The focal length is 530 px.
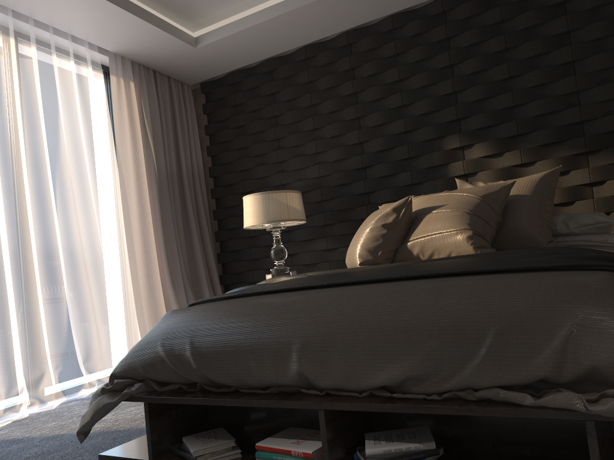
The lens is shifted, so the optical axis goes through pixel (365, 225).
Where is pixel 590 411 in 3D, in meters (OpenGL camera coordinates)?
(0.53, -0.44, -1.25)

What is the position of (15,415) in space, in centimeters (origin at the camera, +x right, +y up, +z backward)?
(-202, -110, -305)

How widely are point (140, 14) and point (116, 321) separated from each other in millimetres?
2180

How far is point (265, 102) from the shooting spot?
4581 mm

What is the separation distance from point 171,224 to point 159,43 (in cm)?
143

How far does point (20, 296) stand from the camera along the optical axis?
3.18 metres

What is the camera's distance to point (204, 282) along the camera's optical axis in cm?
451

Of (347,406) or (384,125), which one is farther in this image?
(384,125)

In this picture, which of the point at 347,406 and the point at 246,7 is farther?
the point at 246,7

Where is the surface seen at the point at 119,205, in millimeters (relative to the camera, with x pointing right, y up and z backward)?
(-1866, 144, -4002)

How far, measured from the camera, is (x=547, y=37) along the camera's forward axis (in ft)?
11.3

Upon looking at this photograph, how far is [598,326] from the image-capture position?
1328 millimetres

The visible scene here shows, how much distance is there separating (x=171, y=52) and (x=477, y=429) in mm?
3752

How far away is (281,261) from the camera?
3.87m

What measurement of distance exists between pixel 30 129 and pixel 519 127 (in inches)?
125

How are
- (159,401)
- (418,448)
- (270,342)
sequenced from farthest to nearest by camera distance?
1. (159,401)
2. (270,342)
3. (418,448)

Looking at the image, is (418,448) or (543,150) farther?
(543,150)

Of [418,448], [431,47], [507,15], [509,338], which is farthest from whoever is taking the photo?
[431,47]

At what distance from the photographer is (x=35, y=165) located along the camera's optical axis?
338 centimetres

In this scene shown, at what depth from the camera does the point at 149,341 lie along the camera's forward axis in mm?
2114

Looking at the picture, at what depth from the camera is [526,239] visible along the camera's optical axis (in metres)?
2.79

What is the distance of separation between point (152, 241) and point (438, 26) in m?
2.72

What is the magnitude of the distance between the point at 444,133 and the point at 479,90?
379mm
